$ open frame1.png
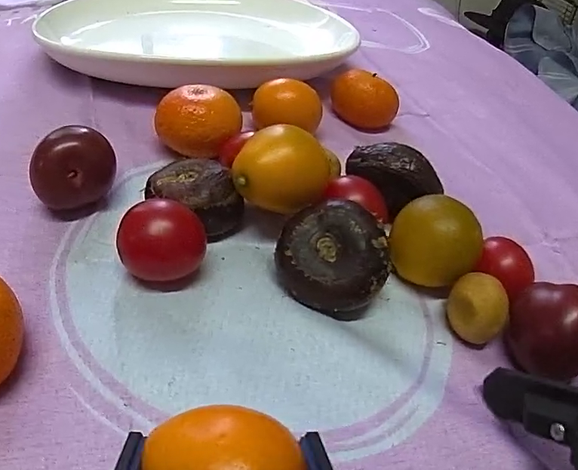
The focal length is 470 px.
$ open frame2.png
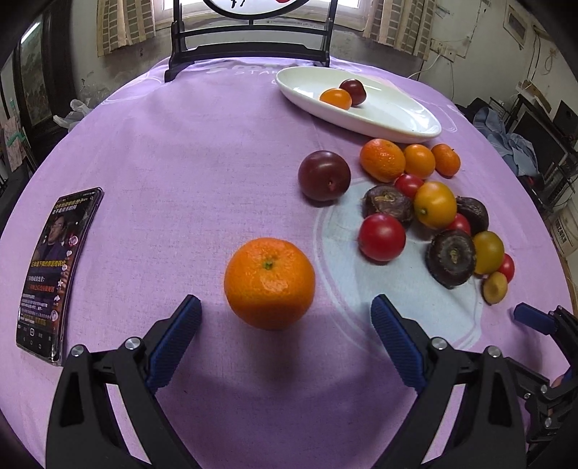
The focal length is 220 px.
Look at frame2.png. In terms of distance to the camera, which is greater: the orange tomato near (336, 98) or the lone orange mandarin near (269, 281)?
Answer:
the orange tomato
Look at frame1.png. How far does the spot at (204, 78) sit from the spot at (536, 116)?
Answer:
around 12.7 inches
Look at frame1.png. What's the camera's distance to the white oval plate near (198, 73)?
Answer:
around 10.0 inches
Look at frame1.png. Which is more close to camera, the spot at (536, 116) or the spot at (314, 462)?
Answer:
the spot at (314, 462)
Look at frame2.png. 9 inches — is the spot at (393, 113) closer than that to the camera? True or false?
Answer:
false
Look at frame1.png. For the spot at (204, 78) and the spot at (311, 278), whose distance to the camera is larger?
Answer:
the spot at (204, 78)
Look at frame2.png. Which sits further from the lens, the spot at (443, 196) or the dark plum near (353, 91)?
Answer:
the dark plum near (353, 91)
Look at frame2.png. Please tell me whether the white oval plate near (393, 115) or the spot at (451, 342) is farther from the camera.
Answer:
the white oval plate near (393, 115)
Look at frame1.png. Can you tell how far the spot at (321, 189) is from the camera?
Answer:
around 7.4 inches
